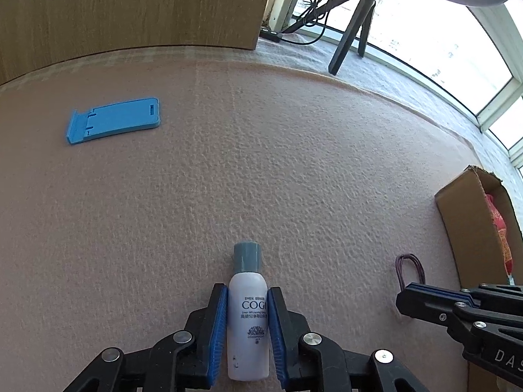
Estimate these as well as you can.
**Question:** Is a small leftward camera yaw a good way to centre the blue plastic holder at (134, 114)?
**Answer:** yes

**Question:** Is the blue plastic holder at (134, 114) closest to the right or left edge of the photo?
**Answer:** left

